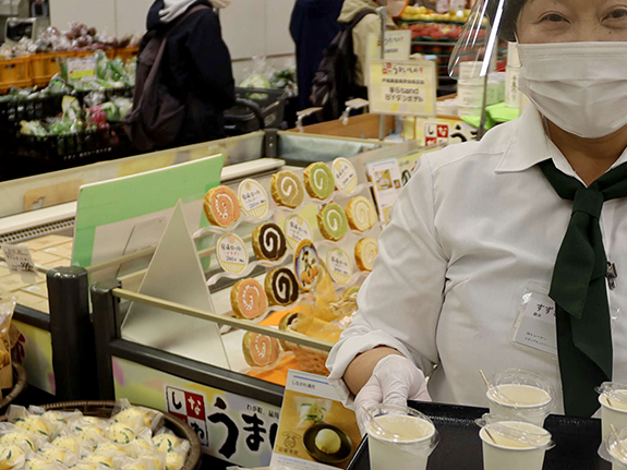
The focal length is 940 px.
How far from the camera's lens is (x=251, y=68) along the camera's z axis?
26.9ft

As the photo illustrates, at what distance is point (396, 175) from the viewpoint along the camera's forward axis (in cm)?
334

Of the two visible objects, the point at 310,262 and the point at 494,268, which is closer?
the point at 494,268

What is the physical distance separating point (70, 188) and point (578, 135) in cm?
241

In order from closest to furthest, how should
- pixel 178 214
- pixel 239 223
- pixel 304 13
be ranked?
1. pixel 178 214
2. pixel 239 223
3. pixel 304 13

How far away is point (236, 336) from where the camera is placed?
254cm

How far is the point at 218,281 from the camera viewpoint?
2.82 metres

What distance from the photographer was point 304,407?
6.37 feet

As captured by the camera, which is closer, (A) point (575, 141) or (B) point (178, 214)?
(A) point (575, 141)

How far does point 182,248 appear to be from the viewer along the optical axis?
2.40m

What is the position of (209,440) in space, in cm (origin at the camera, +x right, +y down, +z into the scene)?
(-25, 49, 224)

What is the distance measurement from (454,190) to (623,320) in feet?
0.98

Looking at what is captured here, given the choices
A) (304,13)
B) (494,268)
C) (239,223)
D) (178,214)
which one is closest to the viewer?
(494,268)

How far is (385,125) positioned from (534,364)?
3.34 meters

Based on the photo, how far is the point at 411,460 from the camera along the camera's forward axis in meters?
1.19

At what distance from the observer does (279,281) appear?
8.54 feet

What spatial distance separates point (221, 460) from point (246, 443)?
12 cm

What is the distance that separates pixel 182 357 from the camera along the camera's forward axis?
7.43 ft

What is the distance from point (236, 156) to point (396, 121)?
3.33 ft

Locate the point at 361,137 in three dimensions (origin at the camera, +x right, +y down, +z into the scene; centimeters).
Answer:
(22, -45, 441)

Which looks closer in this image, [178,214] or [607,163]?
[607,163]

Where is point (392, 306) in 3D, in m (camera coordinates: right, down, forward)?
(0.12, 0.11, 1.45)

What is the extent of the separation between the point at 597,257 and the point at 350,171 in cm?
184
